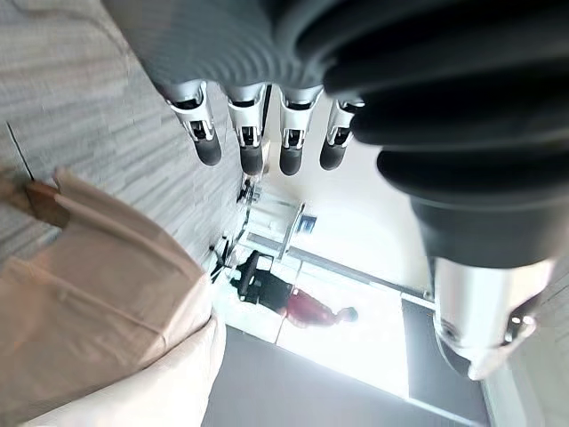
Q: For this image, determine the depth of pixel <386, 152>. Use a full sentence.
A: The z-distance from the camera to pixel <386, 152> is 8.2 cm.
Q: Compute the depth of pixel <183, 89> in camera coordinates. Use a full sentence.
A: The range from the camera to pixel <183, 89> is 9.1 cm.
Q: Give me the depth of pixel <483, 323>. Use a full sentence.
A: The depth of pixel <483, 323> is 10.7 cm.
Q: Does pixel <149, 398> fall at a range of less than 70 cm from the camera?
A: yep
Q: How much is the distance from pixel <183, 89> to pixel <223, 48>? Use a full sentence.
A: A straight line from pixel <183, 89> to pixel <223, 48> would be 2.8 cm long.
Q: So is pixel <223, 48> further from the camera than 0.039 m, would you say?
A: yep
